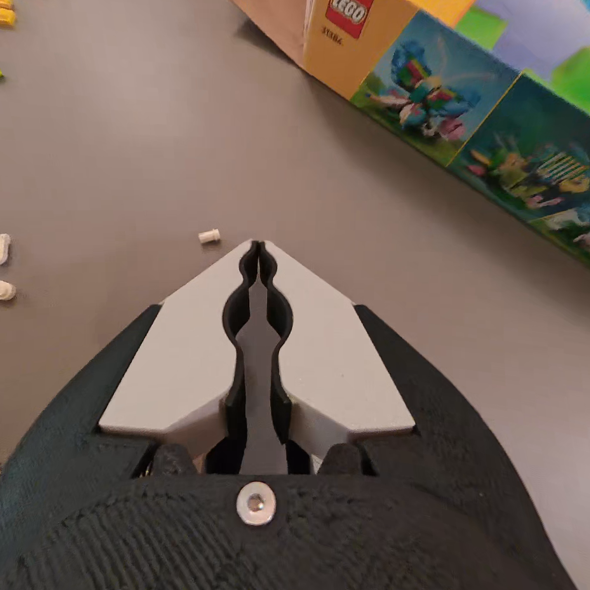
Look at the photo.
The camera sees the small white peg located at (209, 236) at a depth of 15.4 cm.
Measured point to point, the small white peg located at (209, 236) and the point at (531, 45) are 15.2 cm apart.
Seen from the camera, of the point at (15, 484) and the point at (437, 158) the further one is the point at (437, 158).
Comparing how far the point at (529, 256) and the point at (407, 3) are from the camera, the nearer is the point at (407, 3).
